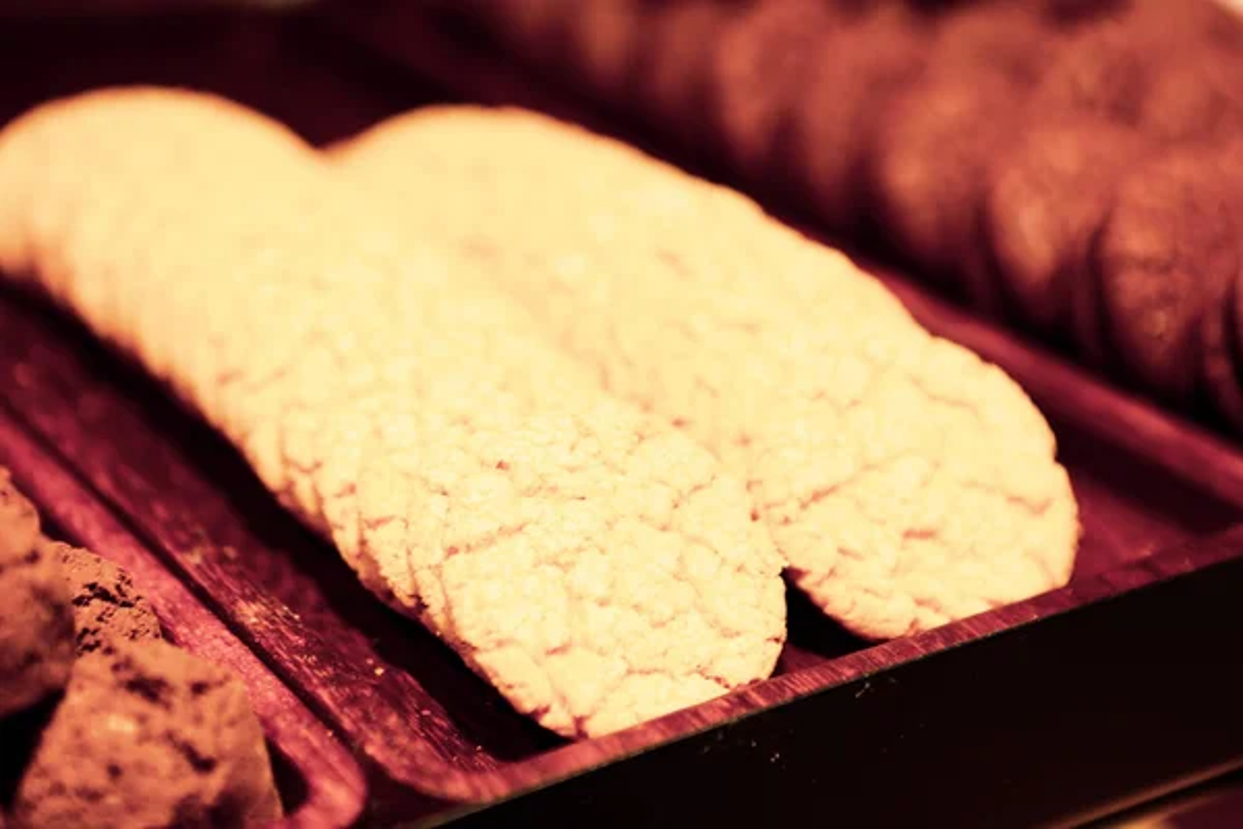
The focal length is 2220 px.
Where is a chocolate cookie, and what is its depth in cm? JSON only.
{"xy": [941, 164], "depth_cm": 62.0}
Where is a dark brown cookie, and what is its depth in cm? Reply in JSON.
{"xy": [1051, 210], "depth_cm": 58.7}
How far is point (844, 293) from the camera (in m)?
0.545
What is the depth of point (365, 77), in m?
0.770
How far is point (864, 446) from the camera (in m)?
0.507
